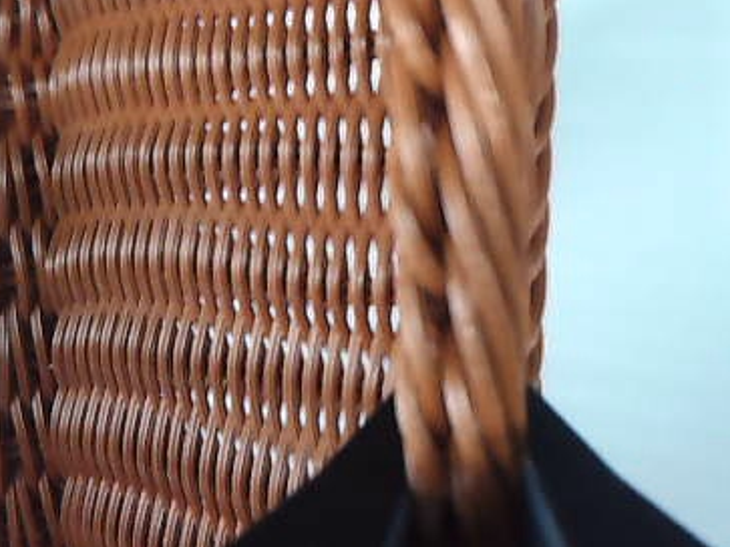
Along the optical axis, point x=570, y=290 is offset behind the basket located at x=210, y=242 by 142 mm.
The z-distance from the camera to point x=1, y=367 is 253 mm.
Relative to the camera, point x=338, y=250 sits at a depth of 183 mm.
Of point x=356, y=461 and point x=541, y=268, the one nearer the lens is point x=356, y=461.
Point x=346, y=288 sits 182 mm from the camera.
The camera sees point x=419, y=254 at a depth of 100 mm.
